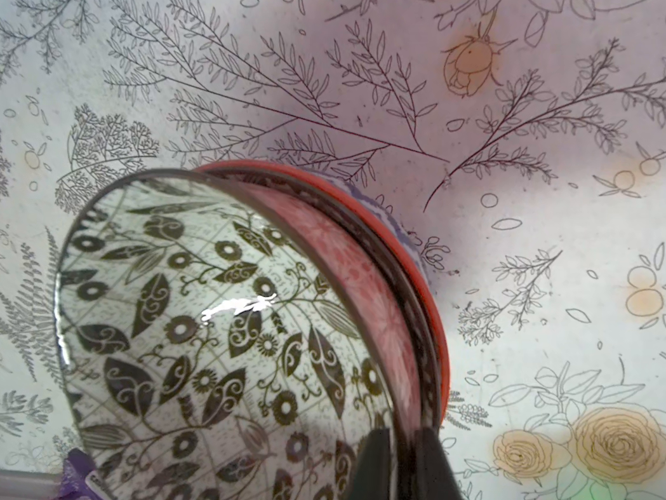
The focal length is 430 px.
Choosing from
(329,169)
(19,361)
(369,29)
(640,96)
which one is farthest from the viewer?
(19,361)

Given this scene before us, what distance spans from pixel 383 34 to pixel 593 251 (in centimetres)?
11.0

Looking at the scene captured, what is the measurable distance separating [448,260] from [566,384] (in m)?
0.071

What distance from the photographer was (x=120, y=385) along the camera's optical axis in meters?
0.155

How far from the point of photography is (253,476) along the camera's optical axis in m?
0.161

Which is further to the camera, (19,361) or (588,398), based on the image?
(19,361)

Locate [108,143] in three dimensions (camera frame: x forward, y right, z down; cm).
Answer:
(22.2, -10.5, -4.9)

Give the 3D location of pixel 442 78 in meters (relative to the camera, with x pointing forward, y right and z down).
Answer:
(0.150, 0.041, -0.060)

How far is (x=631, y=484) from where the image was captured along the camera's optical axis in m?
0.179

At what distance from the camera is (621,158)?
135 mm

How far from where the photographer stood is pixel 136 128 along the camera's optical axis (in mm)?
212

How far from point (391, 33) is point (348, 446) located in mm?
138

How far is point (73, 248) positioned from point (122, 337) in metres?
0.034

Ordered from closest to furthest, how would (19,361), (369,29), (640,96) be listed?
1. (640,96)
2. (369,29)
3. (19,361)

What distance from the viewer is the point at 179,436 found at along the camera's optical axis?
0.532 ft

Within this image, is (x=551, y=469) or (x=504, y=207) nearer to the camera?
(x=504, y=207)

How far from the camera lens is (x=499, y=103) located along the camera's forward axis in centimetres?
14.5

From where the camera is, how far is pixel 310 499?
0.152 metres

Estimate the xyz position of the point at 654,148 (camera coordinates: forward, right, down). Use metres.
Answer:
(0.130, 0.111, -0.033)

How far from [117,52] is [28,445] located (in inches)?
10.93

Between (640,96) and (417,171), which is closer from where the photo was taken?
(640,96)

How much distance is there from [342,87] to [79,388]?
128 mm

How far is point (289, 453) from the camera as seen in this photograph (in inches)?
6.33
